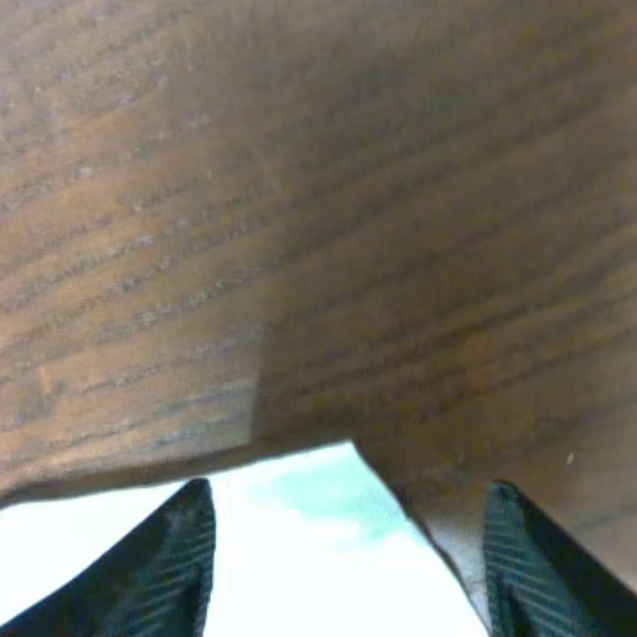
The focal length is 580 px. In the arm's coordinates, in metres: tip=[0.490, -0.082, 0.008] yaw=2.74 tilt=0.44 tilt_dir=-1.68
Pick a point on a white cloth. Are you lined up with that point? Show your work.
White cloth: pixel (330, 568)
Where the gripper would land: (362, 494)
Error right in the image ≈ -0.005 m
Error up in the image ≈ -0.015 m
Image right, in the arm's axes = (cos(yaw), sin(yaw)) = (cos(2.74), sin(2.74)) = (-0.920, 0.391)
Image up, in the arm's axes = (-sin(yaw), cos(yaw)) = (-0.391, -0.920)
Move = error right × image right + error up × image up = -0.005 × (-0.920, 0.391) + (-0.015) × (-0.391, -0.920) = (0.010, 0.012) m
Target = tip + move = (0.490, -0.082) + (0.010, 0.012) = (0.500, -0.070) m
Distance to move = √(0.010² + 0.012²) = 0.016 m
Lined up (within 0.02 m)? 0.016 < 0.02, so yes
